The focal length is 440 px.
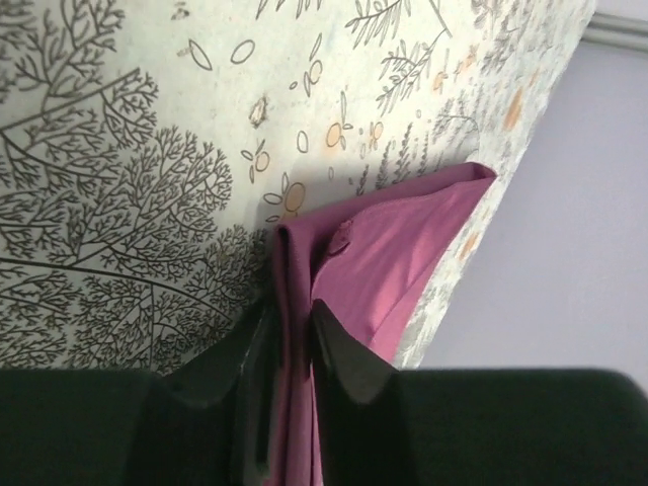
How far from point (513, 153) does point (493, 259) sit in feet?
0.66

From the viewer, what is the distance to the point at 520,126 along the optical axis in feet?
1.60

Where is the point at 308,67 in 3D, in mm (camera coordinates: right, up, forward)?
(-4, 46, 114)

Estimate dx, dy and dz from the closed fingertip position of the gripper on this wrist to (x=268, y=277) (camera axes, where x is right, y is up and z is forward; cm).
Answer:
(-0.7, 0.9, -0.4)

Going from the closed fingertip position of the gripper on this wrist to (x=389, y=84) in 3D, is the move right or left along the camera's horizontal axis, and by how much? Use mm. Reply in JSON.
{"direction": "right", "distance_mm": 35}

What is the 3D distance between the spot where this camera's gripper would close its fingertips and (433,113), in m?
0.13

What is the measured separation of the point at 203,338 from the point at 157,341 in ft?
0.06

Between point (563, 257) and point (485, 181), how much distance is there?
0.44m

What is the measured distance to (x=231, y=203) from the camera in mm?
110

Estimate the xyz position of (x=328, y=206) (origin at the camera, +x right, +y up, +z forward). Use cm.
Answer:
(0.1, 1.3, 15.7)

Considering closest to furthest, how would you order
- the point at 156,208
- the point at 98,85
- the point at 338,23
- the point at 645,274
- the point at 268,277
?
the point at 98,85
the point at 156,208
the point at 338,23
the point at 268,277
the point at 645,274

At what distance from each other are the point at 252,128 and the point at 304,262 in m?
0.05

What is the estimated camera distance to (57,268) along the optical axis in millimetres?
75

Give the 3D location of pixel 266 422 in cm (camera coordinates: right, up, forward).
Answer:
(-1.4, -4.4, 10.5)

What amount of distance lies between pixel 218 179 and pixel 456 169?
0.666 feet

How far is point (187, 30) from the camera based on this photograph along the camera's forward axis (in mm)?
78

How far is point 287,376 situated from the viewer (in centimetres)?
13.2

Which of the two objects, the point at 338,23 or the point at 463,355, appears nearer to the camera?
the point at 338,23

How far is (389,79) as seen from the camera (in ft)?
0.52

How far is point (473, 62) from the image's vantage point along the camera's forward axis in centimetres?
23.7

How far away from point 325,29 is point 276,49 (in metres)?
0.02

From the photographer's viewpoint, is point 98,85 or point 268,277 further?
point 268,277

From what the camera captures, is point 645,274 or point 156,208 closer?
point 156,208

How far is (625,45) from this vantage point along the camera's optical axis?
24.74 inches

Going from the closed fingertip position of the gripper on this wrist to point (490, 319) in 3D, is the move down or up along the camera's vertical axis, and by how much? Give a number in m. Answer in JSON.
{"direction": "down", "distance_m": 0.097}

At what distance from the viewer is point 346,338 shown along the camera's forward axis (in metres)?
0.10

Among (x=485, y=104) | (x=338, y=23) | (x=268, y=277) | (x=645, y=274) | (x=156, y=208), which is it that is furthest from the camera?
(x=645, y=274)
